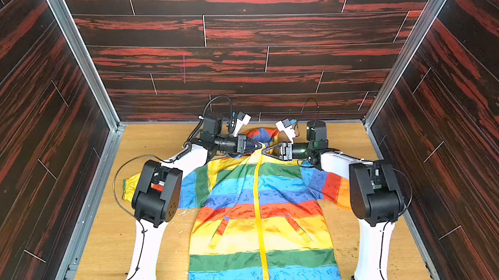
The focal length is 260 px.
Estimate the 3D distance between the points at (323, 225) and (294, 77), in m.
0.58
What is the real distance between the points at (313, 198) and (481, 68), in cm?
59.2
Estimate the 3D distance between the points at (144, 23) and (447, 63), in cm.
96.8
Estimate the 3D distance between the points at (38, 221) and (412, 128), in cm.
126.7
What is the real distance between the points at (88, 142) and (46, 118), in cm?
24.9
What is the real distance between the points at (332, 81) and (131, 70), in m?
0.80
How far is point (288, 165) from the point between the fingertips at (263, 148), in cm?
16.4
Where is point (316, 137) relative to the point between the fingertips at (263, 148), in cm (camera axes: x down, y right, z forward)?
-3.7, 16.1, -7.2
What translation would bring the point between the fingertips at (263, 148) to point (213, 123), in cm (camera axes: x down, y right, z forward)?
-7.9, -16.8, -9.9
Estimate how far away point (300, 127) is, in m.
0.91
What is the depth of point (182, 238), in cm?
89.2
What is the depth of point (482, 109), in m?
0.69
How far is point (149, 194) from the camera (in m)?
0.61
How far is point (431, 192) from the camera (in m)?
0.86
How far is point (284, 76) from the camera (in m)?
1.05
